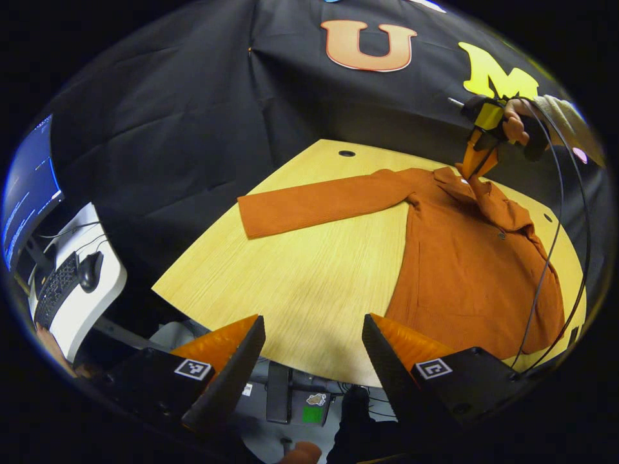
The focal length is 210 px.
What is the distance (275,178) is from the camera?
1.589 feet

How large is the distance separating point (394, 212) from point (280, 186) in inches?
9.96

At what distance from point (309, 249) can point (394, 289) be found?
0.139 meters

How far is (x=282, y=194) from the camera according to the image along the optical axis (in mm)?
414

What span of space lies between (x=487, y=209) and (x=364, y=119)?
510 mm

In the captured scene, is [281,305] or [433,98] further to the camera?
[433,98]

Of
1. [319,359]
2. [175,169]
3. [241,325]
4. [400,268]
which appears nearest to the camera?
[241,325]

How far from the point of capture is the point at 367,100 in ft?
1.715

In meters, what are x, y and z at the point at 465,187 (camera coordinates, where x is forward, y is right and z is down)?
(0.452, 0.444, -0.148)

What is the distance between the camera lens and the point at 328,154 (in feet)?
1.979

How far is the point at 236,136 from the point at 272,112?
0.174 meters

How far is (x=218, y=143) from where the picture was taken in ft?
2.068

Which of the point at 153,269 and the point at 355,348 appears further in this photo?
the point at 153,269

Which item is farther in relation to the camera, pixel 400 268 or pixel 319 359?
pixel 400 268

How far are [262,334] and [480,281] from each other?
318 mm

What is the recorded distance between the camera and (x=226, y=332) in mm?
107

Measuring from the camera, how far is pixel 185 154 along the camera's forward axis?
579mm

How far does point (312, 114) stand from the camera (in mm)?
646

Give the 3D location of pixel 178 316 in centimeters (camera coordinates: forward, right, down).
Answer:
(86.3, -71.1, 51.0)

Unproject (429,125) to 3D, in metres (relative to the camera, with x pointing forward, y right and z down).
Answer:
(0.502, 0.384, -0.397)

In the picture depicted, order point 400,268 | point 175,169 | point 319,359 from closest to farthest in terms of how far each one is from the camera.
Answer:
point 319,359 < point 400,268 < point 175,169

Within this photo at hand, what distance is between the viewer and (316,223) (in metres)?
0.345

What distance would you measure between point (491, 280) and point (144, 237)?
1.039m
